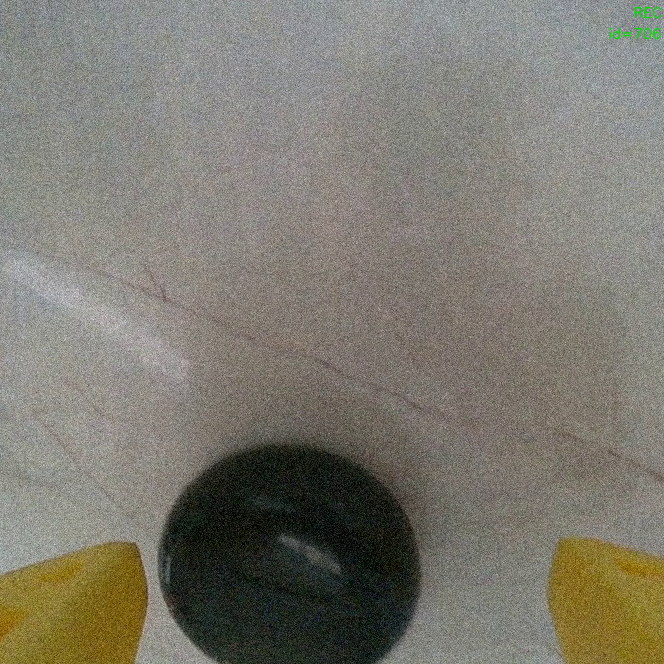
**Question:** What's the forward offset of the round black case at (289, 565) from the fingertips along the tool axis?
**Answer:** 0.6 centimeters.

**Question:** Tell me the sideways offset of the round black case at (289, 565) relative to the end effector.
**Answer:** 1.0 centimeters to the left.

